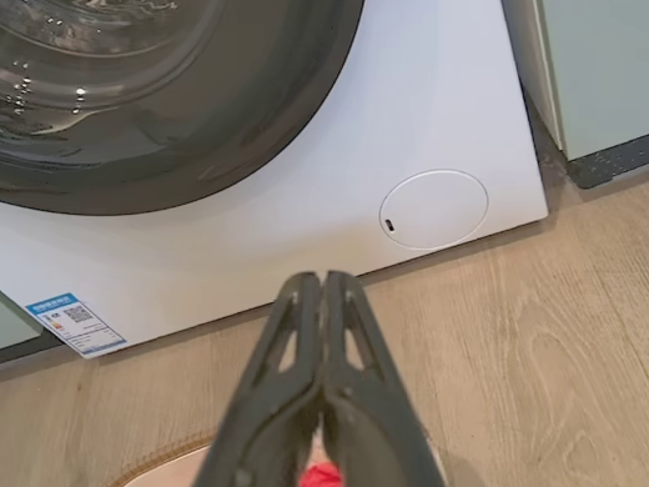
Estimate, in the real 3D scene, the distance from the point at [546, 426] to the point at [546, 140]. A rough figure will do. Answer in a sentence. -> From the point at [546, 426] to the point at [546, 140] it is 33 cm.
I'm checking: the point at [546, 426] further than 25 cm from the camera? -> Yes
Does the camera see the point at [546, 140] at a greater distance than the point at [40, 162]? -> Yes
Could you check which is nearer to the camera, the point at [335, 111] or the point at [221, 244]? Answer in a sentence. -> Of the point at [335, 111] and the point at [221, 244], the shallower in depth is the point at [335, 111].
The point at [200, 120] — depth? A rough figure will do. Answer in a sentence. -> From the viewpoint of this photo, the point at [200, 120] is 51 cm away.
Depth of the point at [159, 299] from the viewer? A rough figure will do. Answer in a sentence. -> The distance between the lens and the point at [159, 299] is 72 cm.
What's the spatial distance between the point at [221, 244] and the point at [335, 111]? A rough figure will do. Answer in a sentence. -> The real-world distance between the point at [221, 244] and the point at [335, 111] is approximately 20 cm.
